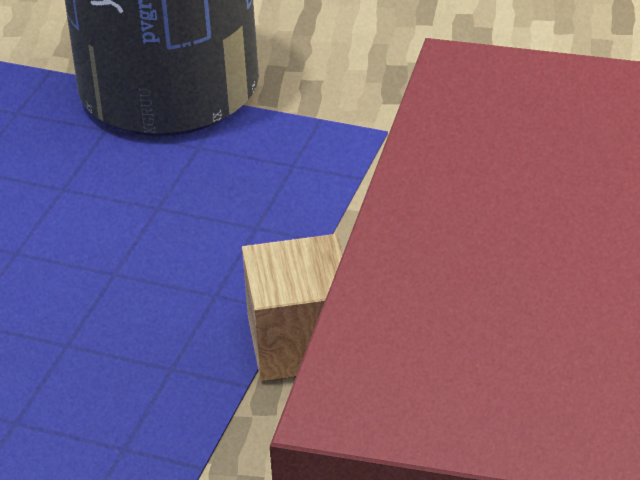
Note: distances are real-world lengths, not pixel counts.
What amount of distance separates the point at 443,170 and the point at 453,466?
0.415ft

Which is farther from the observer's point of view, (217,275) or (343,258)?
(217,275)

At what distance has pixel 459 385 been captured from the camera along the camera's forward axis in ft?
1.743

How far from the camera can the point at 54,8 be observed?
2.839 ft

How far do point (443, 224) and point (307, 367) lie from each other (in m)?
0.073

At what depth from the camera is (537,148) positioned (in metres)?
0.612

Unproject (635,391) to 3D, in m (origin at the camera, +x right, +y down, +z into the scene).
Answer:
(0.086, 0.041, 0.527)

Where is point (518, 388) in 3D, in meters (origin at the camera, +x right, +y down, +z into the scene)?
(0.054, 0.041, 0.530)

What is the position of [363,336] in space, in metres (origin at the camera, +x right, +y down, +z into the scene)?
(0.012, 0.027, 0.548)

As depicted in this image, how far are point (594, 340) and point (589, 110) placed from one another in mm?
109

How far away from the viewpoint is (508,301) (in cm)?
55.7

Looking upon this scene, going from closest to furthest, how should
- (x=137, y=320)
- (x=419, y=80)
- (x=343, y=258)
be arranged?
1. (x=343, y=258)
2. (x=419, y=80)
3. (x=137, y=320)

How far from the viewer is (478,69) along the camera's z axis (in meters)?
0.647

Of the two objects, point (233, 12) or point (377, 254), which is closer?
point (377, 254)

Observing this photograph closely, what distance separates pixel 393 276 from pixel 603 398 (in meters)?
0.077

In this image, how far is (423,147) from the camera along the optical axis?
615 mm

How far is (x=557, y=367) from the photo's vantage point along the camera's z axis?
53.5cm

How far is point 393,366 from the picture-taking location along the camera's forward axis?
21.19 inches

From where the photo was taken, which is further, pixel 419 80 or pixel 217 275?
pixel 217 275

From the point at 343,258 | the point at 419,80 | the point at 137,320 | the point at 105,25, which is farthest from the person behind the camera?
the point at 105,25

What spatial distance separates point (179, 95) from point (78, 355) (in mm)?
130

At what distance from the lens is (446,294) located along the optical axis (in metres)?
0.560

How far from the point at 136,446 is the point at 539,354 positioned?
0.171m
